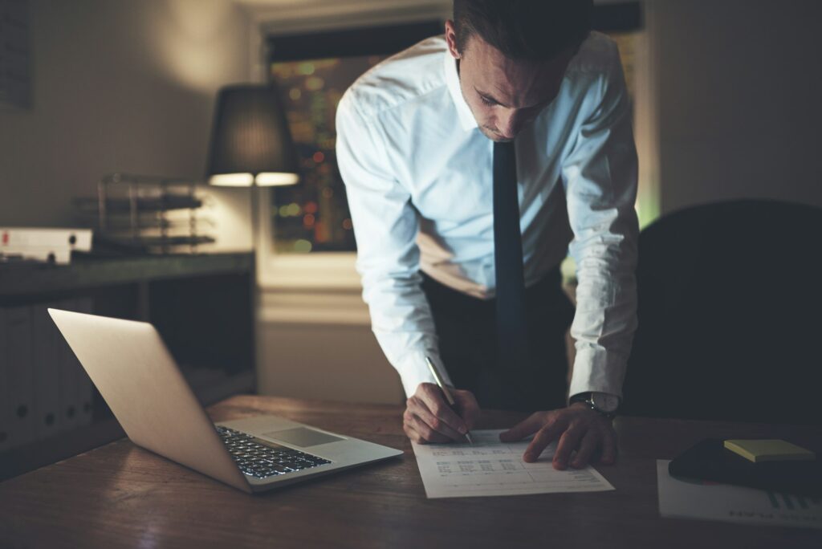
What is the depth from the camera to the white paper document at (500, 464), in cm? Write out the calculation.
Edge pixels: (421, 482), (603, 476)
Physical size across the line of sight ≈ 21.9 cm
Size in pixels = √((603 - 421)² + (482 - 476)²) = 182 px
Focal length ≈ 690 px
Distance = focal length · physical size / size in pixels = 690 · 21.9 / 182 = 83.0 cm
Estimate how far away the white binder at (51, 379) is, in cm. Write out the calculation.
Edge pixels: (43, 306), (49, 435)
Physical size across the line of sight ≈ 32.6 cm
Size in pixels = √((49 - 43)² + (435 - 306)²) = 129 px
Distance = focal length · physical size / size in pixels = 690 · 32.6 / 129 = 174.4 cm
